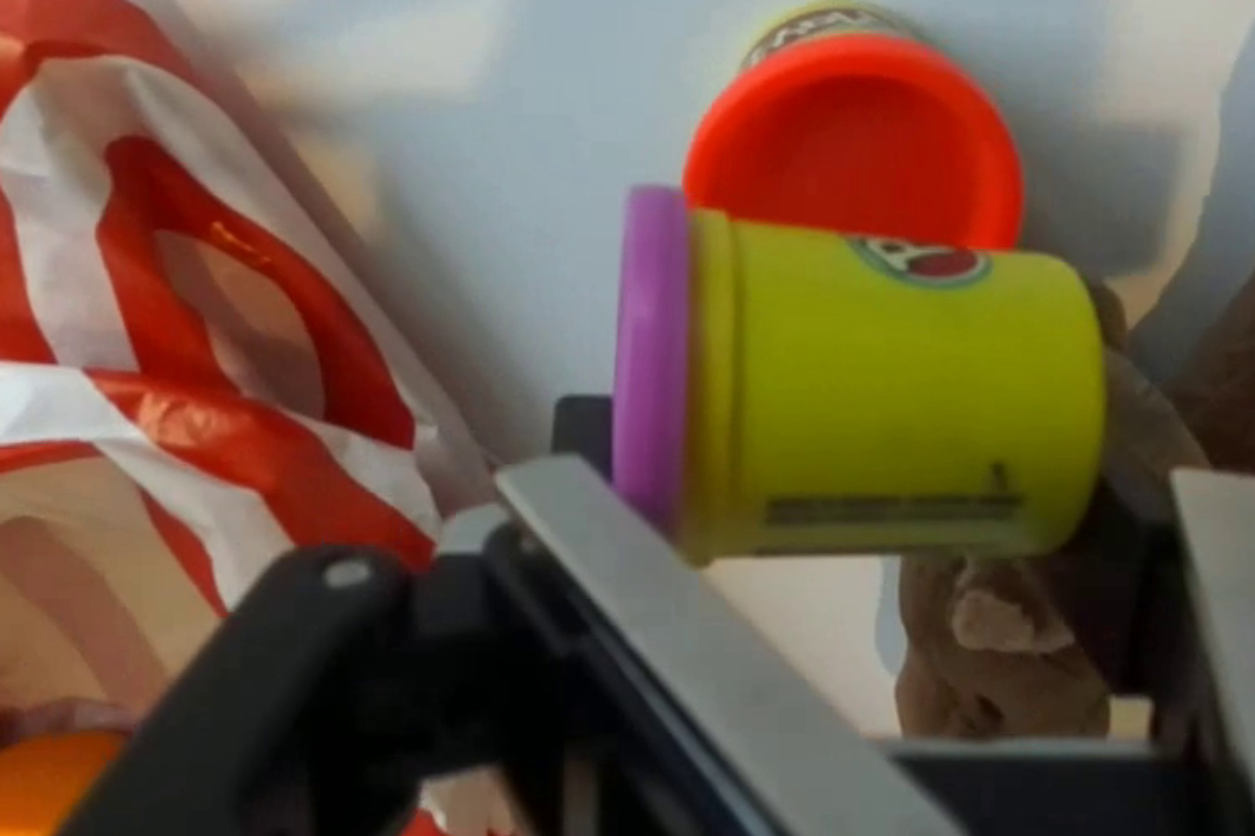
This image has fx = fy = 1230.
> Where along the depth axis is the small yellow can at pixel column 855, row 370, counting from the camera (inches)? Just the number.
5.4
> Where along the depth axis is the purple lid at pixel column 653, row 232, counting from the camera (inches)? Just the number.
5.5
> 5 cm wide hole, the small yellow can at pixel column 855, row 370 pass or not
yes
